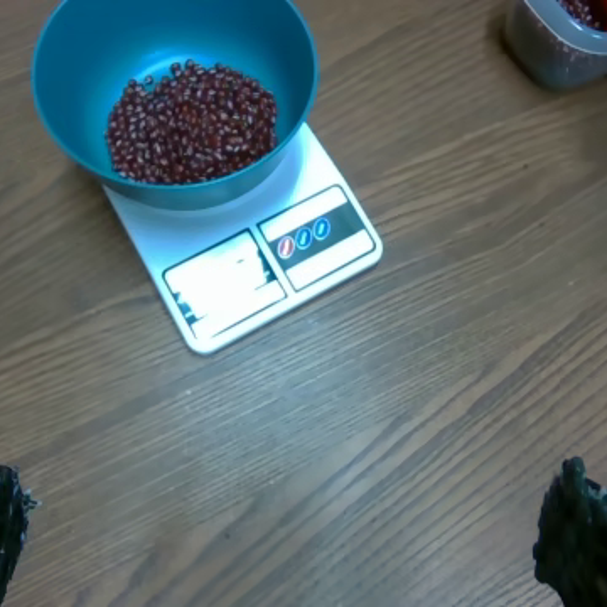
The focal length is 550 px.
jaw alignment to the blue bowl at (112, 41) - left 4.8 inches and up 2.8 inches
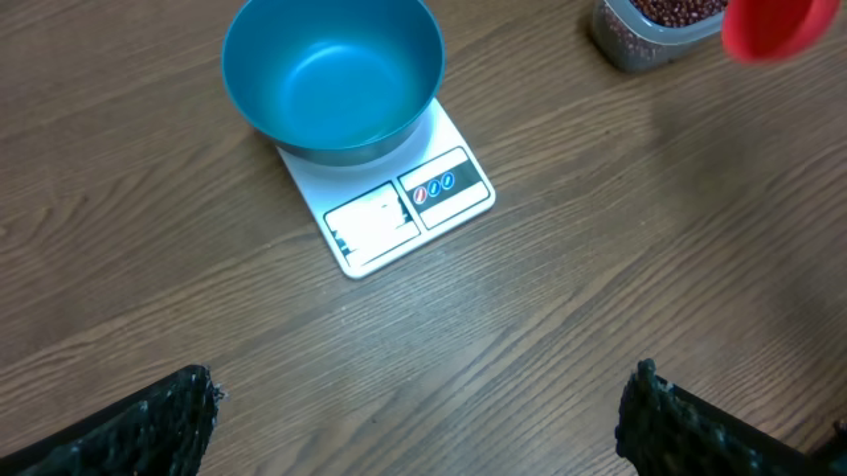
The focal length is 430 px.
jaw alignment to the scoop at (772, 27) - right 9.3 inches and up 2.9 inches
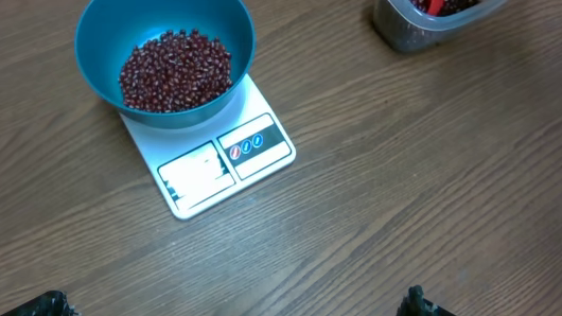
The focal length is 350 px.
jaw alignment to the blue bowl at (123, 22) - left 4.8 inches and up 2.8 inches
